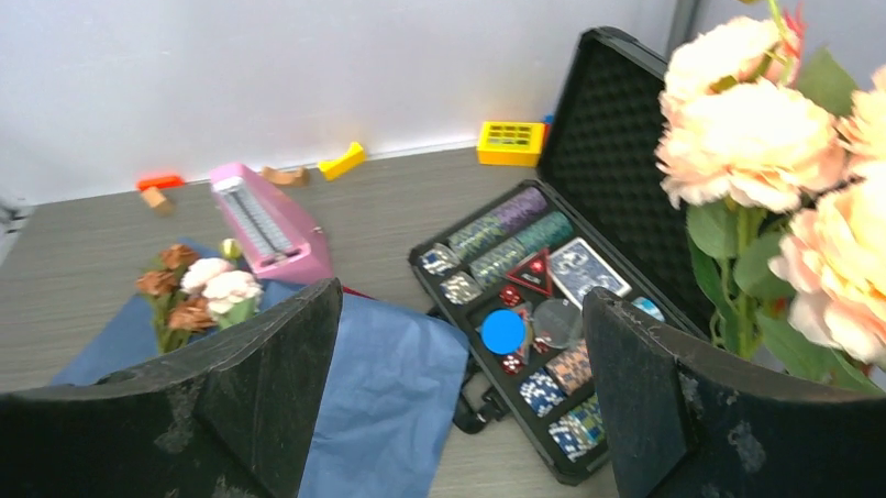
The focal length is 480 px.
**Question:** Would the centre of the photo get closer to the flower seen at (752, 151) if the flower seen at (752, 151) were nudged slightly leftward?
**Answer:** yes

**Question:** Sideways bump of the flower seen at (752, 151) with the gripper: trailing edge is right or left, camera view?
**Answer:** left

